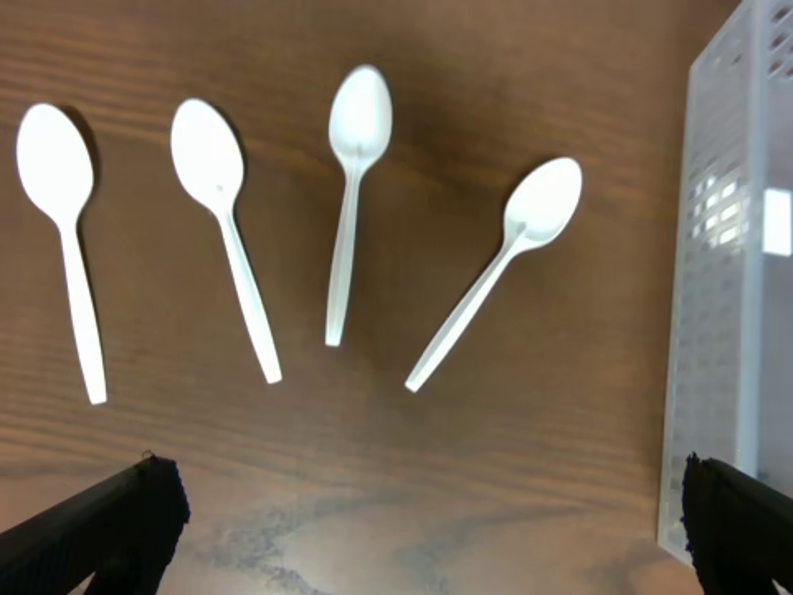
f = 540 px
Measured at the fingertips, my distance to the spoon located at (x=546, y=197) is 264 millimetres.
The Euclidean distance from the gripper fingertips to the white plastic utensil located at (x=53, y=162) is 317 millimetres.
